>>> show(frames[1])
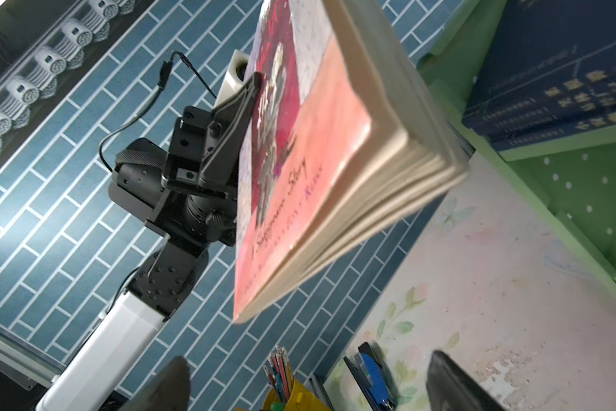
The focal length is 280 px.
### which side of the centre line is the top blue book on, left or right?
right

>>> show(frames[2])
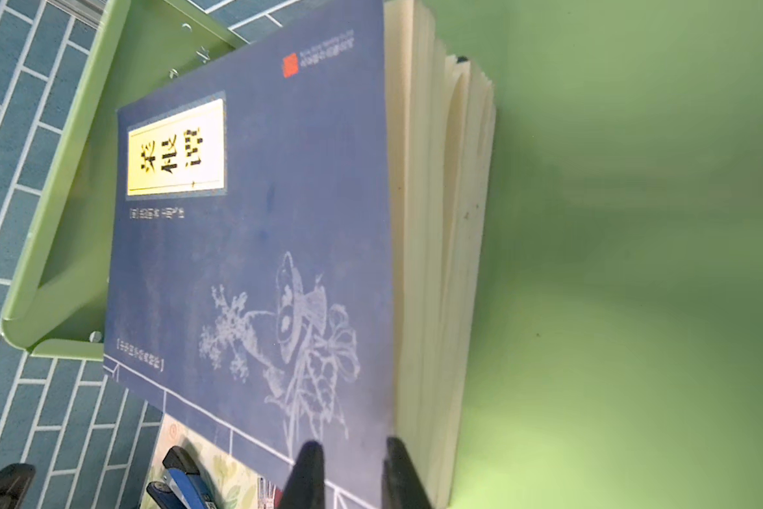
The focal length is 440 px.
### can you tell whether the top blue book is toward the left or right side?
left

